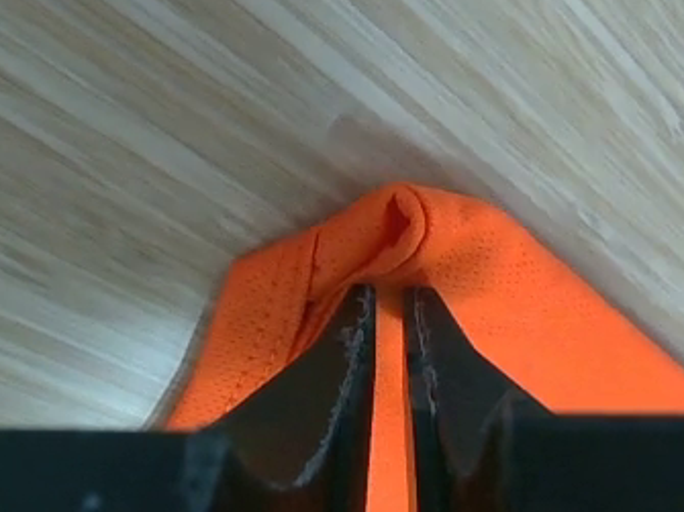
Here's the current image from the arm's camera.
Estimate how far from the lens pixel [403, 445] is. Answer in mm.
~169 mm
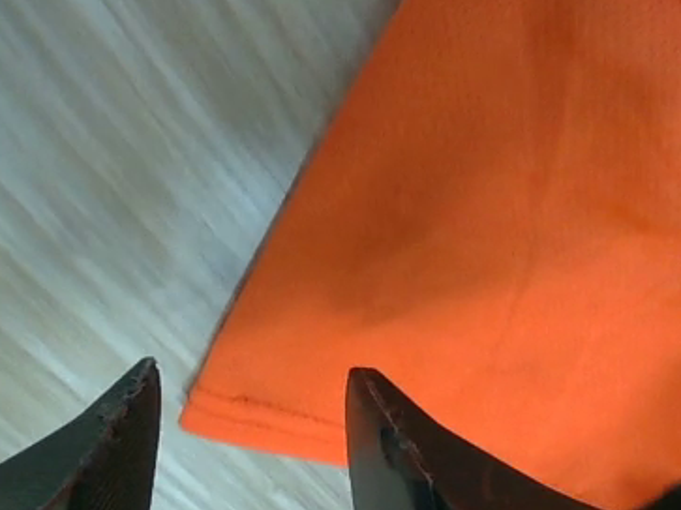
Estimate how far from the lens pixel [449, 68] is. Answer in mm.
~132 mm
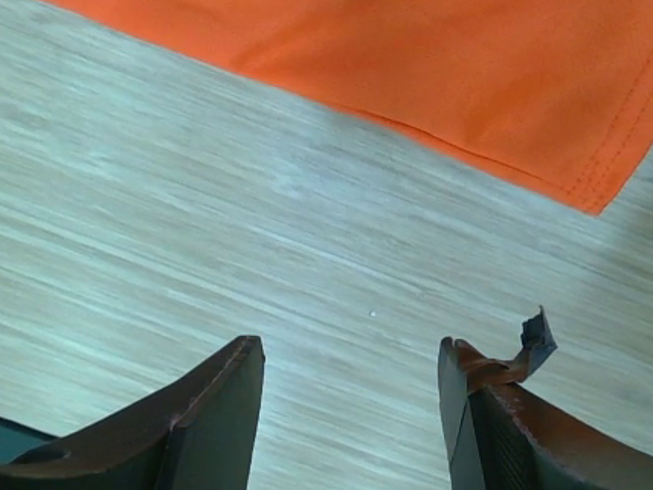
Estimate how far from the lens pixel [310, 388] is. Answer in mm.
~281 mm
